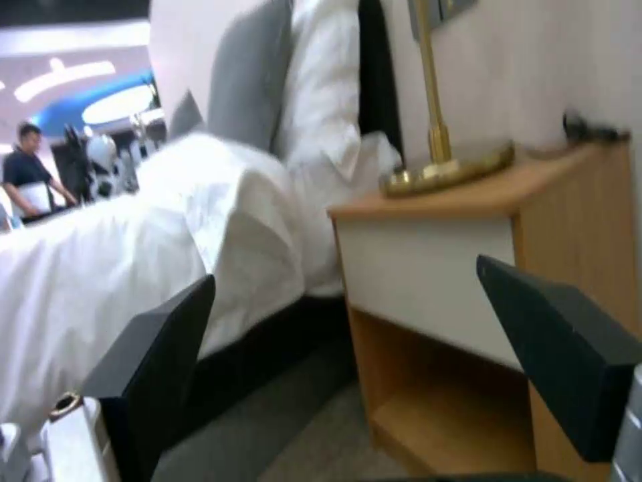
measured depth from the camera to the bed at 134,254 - 53.4 cm.
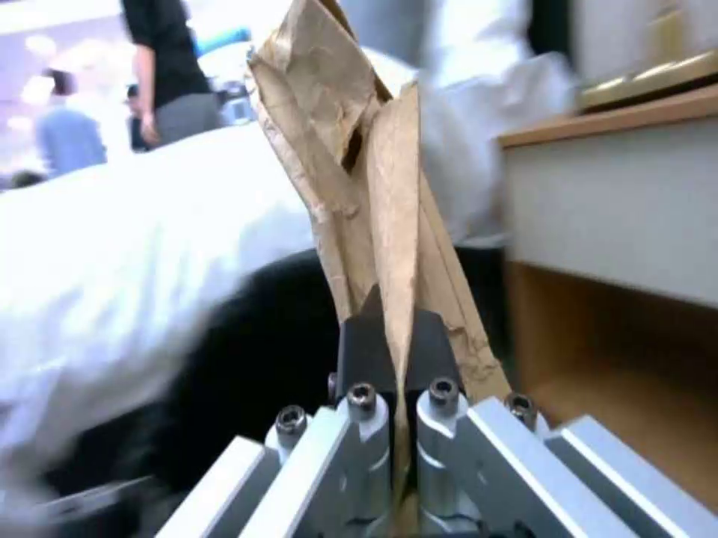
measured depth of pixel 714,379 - 60.0 cm.
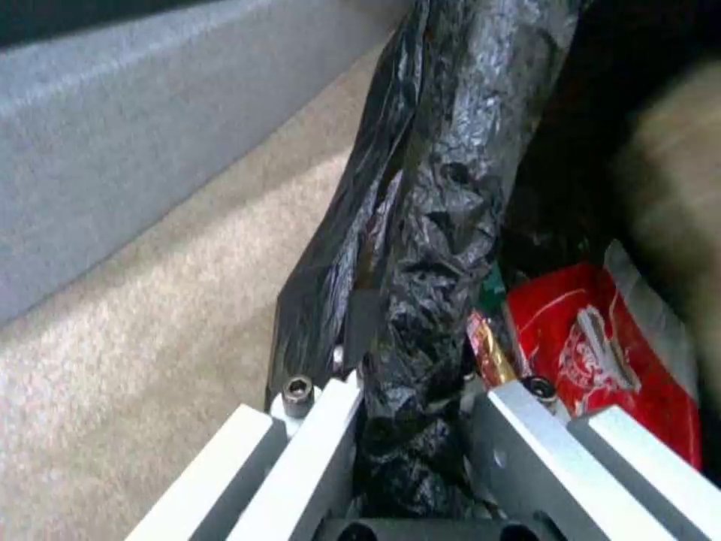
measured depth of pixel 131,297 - 41.8 cm.
